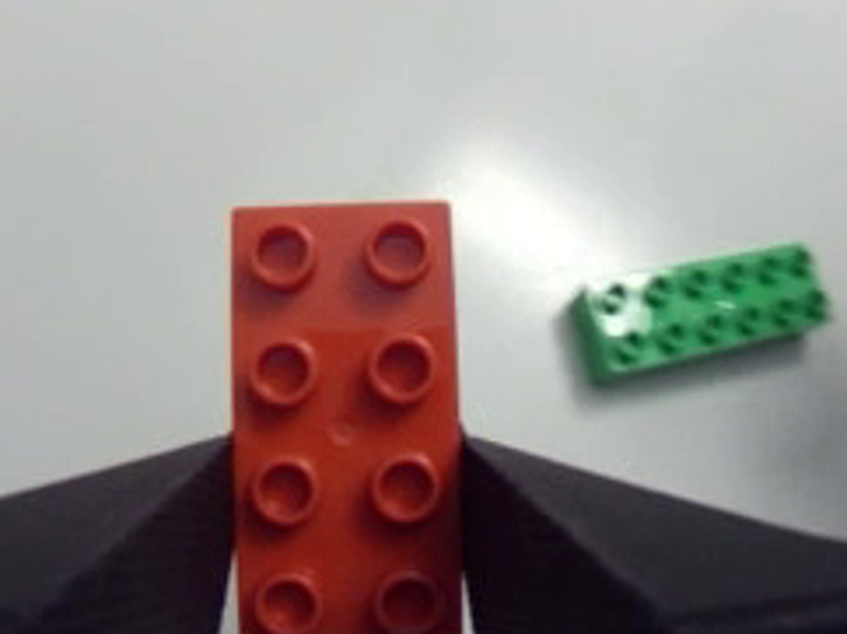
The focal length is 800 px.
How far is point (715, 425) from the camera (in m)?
0.244
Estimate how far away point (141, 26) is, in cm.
29.4
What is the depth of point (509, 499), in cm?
8.1
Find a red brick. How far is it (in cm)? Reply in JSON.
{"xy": [348, 418], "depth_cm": 10.9}
